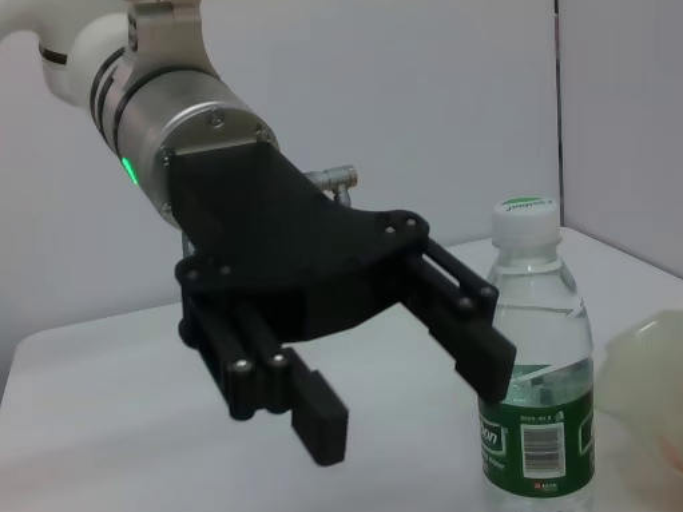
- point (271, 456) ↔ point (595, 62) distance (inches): 20.2
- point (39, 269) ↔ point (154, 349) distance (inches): 6.3
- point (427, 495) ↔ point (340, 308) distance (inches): 8.7
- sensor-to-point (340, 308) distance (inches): 11.7
